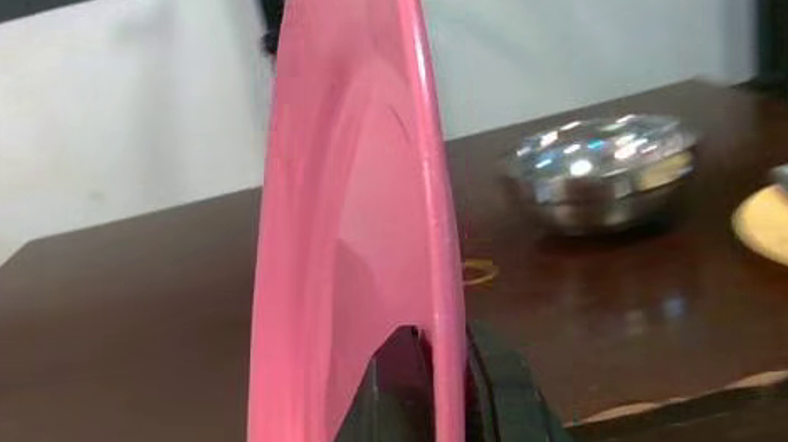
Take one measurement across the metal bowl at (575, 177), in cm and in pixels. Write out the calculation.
Physical span ~ 14.1 cm
Endpoints: (511, 185), (693, 164)
Apparent span = sqrt((693 - 511)**2 + (185 - 164)**2) = 183 px
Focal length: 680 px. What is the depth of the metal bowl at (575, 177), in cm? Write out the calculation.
Distance from the camera = focal length * physical span / apparent span = 680 * 14.1 / 183 = 52.4 cm
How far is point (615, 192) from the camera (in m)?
0.524
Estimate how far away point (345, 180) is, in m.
0.171
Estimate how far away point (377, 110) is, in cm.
14.6
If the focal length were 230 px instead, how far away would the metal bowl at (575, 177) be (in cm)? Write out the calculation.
Distance from the camera = focal length * physical span / apparent span = 230 * 14.1 / 183 = 17.7 cm
